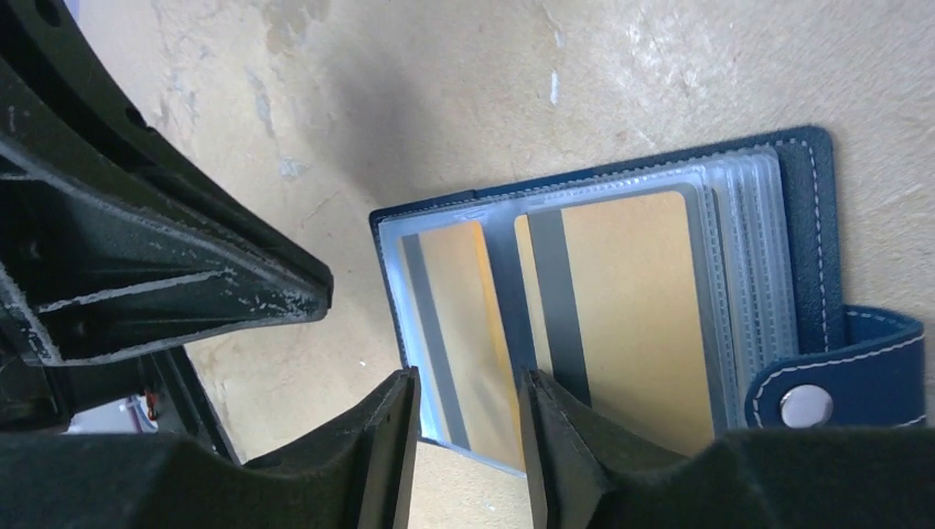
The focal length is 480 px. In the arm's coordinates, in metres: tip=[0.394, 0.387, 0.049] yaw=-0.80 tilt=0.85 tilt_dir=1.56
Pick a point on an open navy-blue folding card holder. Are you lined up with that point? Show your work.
Open navy-blue folding card holder: pixel (810, 209)
Going straight down, the gripper lands at: (504, 337)
Error right in the image ≈ 0.079 m
Error up in the image ≈ 0.050 m
Image right, in the arm's axes = (cos(yaw), sin(yaw)) = (cos(-0.80), sin(-0.80)) = (0.697, -0.717)
Image up, in the arm's axes = (-sin(yaw), cos(yaw)) = (0.717, 0.697)
Move = error right × image right + error up × image up = 0.079 × (0.697, -0.717) + 0.050 × (0.717, 0.697) = (0.091, -0.022) m
Target = tip + move = (0.394, 0.387) + (0.091, -0.022) = (0.485, 0.365) m
Distance to move = √(0.091² + (-0.022)²) = 0.094 m
Lined up (within 0.02 m)? 0.094 ≥ 0.02, so no
